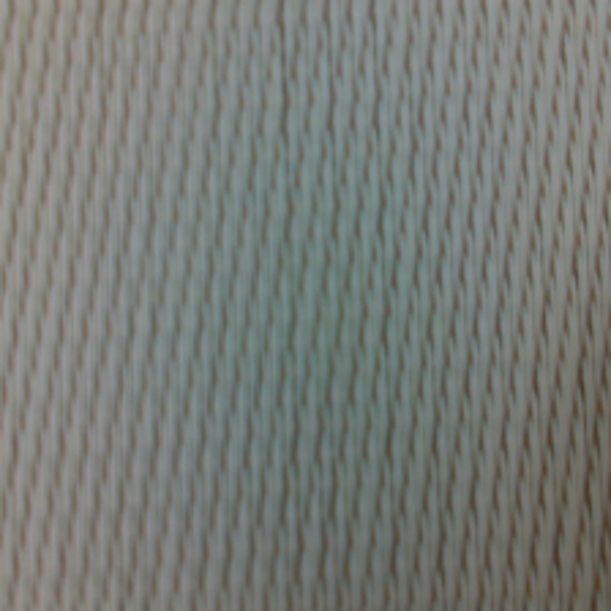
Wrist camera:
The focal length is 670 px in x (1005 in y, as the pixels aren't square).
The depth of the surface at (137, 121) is 0.081 m.
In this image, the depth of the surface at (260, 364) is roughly 0.079 m.
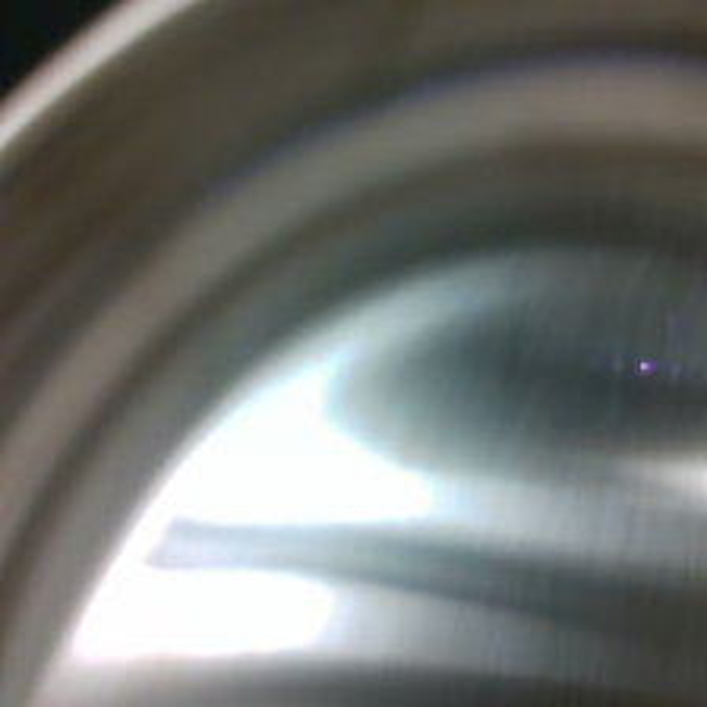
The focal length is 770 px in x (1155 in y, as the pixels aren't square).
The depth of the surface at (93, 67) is 0.074 m.
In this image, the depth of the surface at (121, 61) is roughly 0.074 m.
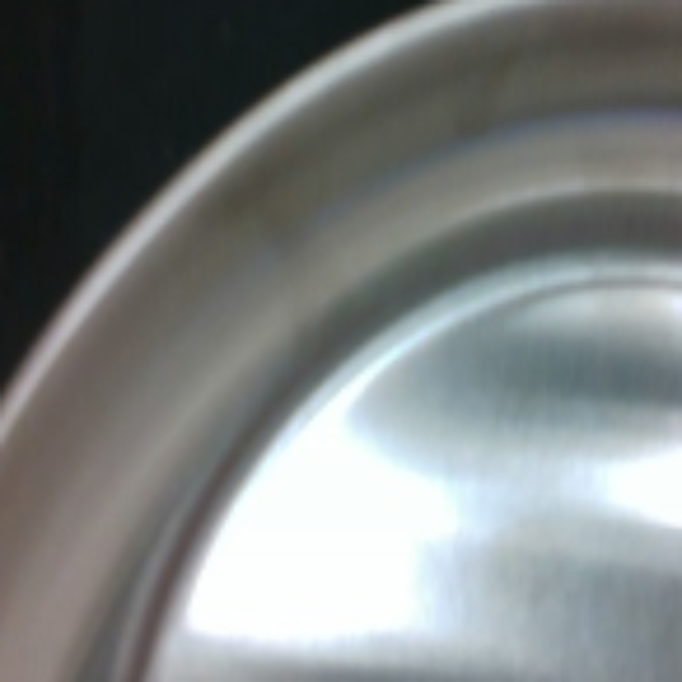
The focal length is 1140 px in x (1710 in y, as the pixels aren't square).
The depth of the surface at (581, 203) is 0.125 m.
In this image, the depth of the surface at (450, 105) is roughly 0.123 m.
